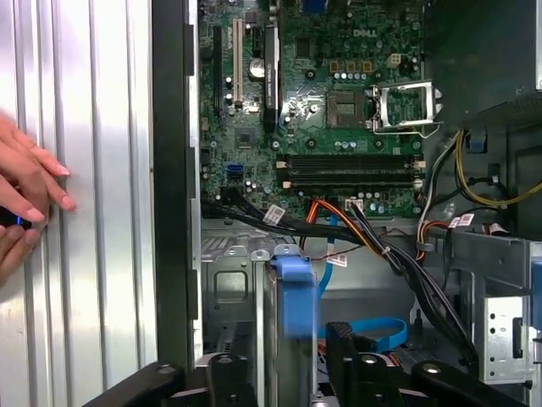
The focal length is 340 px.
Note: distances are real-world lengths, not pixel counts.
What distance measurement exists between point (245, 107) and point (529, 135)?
30.8 cm

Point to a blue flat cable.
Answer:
(392, 342)

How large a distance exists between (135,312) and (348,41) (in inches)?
14.96

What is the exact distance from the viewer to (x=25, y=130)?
14.50 inches

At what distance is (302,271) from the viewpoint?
0.213m

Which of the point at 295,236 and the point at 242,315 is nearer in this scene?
the point at 295,236

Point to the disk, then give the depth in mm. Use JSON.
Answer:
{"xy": [294, 292], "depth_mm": 212}

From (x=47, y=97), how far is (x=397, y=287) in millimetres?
452

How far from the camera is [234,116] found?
36.0 cm

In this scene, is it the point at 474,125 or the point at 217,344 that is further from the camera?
the point at 217,344

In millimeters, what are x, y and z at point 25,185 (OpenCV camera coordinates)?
(-238, -22, 326)

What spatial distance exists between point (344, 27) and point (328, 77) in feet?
0.190

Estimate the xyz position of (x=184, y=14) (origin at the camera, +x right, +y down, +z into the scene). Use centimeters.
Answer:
(-5.2, -11.8, 20.5)

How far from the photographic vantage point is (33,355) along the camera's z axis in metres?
0.371

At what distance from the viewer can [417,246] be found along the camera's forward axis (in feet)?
1.183

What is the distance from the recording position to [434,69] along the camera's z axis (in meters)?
0.359

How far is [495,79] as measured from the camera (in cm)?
27.0

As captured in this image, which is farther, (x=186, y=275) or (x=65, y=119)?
(x=65, y=119)

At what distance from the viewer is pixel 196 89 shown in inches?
8.29
